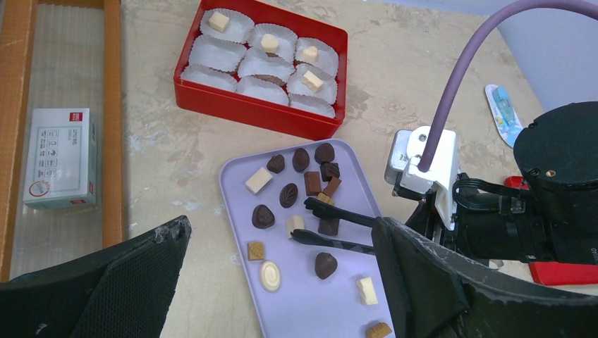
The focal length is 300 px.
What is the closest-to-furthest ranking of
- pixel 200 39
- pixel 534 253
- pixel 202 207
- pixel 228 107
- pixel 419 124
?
pixel 534 253 < pixel 202 207 < pixel 228 107 < pixel 200 39 < pixel 419 124

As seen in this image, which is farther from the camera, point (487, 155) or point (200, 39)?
point (487, 155)

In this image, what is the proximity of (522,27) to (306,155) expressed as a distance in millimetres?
773

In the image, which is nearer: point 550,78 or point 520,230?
point 520,230

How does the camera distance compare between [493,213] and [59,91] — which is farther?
[59,91]

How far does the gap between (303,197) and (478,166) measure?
1.218 feet

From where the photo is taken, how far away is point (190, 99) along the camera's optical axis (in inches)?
16.83

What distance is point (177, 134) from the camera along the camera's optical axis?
43.0cm

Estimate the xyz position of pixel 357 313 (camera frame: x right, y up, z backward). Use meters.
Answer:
(0.072, -0.189, -0.403)

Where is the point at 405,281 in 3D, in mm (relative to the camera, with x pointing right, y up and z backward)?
(39, -42, -116)

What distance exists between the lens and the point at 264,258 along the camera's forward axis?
395 millimetres

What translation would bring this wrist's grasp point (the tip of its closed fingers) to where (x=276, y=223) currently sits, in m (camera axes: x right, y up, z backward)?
(-0.030, -0.046, -0.270)

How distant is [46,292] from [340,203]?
41.1cm

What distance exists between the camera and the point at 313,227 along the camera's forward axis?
1.417ft

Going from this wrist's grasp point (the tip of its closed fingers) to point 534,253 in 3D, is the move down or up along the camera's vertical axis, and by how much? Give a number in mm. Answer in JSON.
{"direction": "down", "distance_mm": 35}

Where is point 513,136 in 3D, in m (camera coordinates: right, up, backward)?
(0.454, 0.077, -0.649)

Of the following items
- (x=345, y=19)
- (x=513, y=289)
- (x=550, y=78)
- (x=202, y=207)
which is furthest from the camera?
(x=550, y=78)

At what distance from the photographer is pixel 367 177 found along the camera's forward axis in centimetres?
48.1

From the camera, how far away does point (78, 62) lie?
42.6 cm

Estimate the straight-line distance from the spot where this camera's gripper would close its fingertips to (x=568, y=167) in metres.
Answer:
0.152

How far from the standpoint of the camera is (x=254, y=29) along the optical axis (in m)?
0.527

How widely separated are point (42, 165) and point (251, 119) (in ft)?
0.828

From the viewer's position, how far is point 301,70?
52.1cm

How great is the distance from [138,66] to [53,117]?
0.155 metres

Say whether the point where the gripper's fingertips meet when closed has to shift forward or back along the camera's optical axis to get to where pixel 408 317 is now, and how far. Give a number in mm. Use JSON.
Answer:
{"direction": "back", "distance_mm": 36}

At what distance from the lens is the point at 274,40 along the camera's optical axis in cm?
52.9

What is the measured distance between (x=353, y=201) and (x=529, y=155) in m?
0.303
